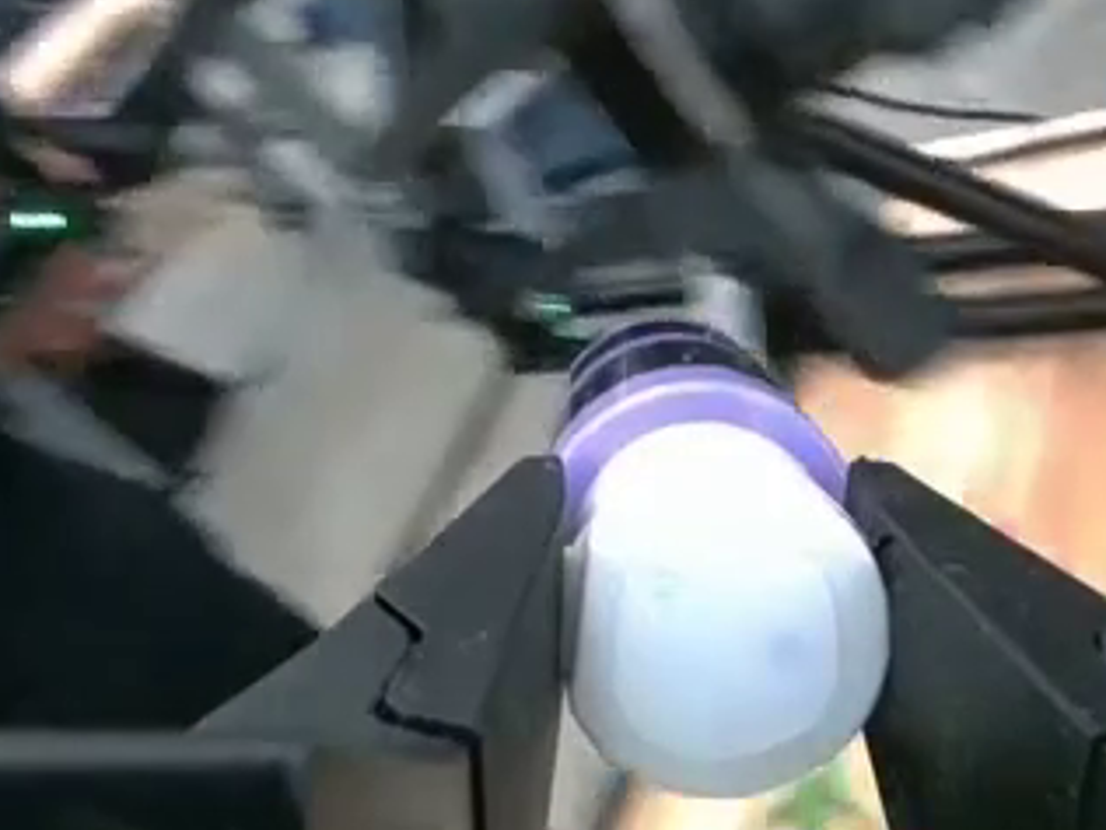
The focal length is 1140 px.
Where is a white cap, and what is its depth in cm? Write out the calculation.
Location: (726, 593)
Opposite edges: (575, 609), (887, 609)
Span in pixels = 887 - 575 = 312 px
Physical span ≈ 2.4 cm
Depth = focal length × physical span / span in pixels = 1140 × 2.4 / 312 = 8.8 cm
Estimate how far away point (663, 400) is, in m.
0.108
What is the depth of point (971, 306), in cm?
62.8
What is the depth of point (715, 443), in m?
0.097
